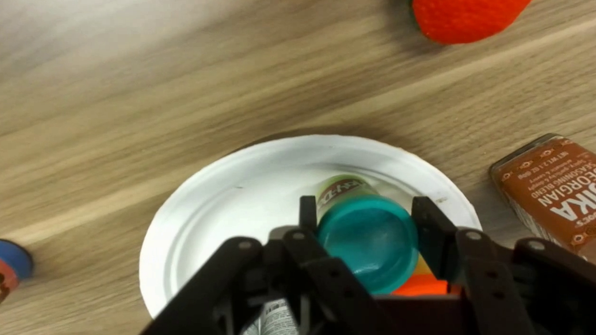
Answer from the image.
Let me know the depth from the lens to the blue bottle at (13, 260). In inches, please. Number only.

8.5

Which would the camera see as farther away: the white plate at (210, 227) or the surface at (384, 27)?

white plate at (210, 227)

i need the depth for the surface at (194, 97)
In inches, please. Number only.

7.2

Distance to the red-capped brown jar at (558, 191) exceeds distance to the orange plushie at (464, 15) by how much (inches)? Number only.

1.3

